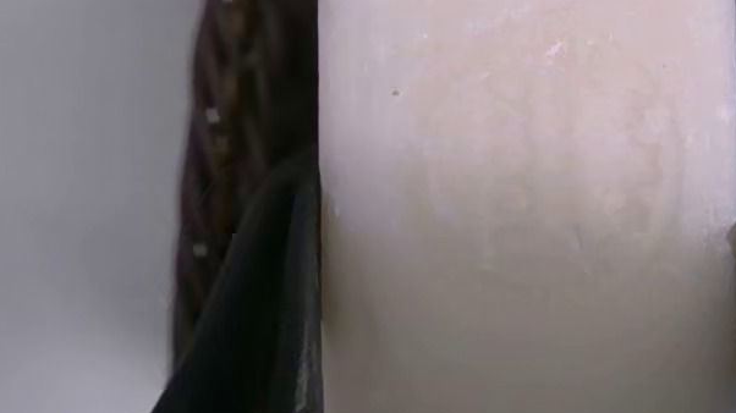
How far is it from the white soap bar located at (528, 168) over to the surface at (196, 108), in cm? No need to be exact. Use a full sentence.
Answer:
The straight-line distance between the white soap bar located at (528, 168) and the surface at (196, 108) is 7 centimeters.
How far away does the white soap bar located at (528, 168) sit from the point where this was shot, in cm? No need to be exact. Use a full sentence.
Answer:
Seen from the camera, the white soap bar located at (528, 168) lies at a depth of 11 centimeters.
How far off is the surface at (528, 203) from whoever took this picture, in cm? No need to be exact. Use a full sentence.
Answer:
From where the picture was taken, the surface at (528, 203) is about 11 centimeters away.
The surface at (38, 324) and the surface at (566, 5): which of them is farther from the lens? Use a full sentence.
Answer:
When the surface at (38, 324) and the surface at (566, 5) are compared by camera distance, the farther is the surface at (38, 324).
Estimate how far from the lens the surface at (339, 352) is. Measure in cm. No need to be exact. Use a full sentence.
Answer:
The surface at (339, 352) is at a depth of 12 centimeters.
The surface at (566, 5) from the surface at (363, 302), distance, in cm? No need to be exact. Use a full sentence.
Answer:
The real-world distance between the surface at (566, 5) and the surface at (363, 302) is approximately 5 centimeters.
What's the distance from my viewpoint to the surface at (0, 264), in cm? No need to be exact. Use a full sentence.
Answer:
The surface at (0, 264) is at a depth of 25 centimeters.
